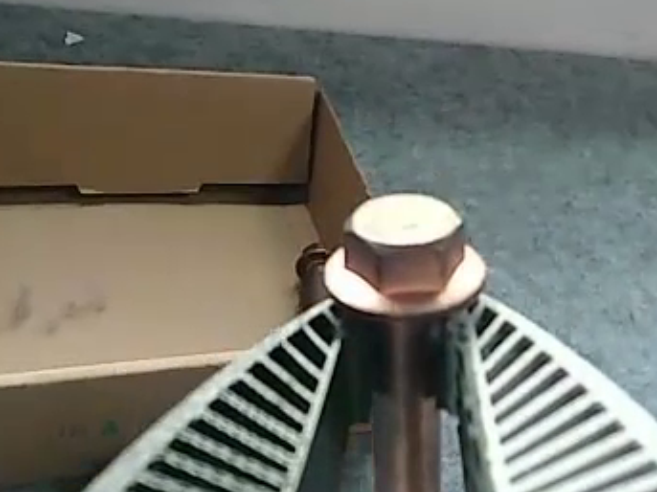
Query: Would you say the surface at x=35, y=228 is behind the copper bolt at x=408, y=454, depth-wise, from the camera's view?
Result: Yes.
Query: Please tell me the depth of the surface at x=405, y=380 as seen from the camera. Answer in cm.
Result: About 11.5 centimeters.
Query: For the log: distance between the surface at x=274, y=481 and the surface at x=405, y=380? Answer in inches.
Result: About 1.1 inches.
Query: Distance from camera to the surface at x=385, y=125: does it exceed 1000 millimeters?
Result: No.
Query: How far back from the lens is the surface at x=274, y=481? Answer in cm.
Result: About 9.3 centimeters.
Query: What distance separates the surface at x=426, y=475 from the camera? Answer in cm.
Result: About 12.4 centimeters.
